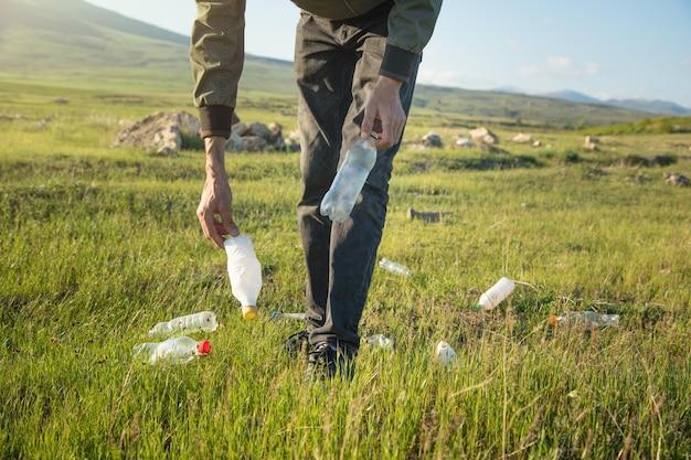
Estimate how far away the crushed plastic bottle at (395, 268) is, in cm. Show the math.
Endpoints: (378, 261), (412, 274)
Real size ≈ 30.6 cm
Size in the image = √((412 − 378)² + (274 − 261)²) = 36 px
Focal length ≈ 590 px
Distance = focal length × real size ÷ size in the image = 590 × 30.6 ÷ 36 = 501.5 cm
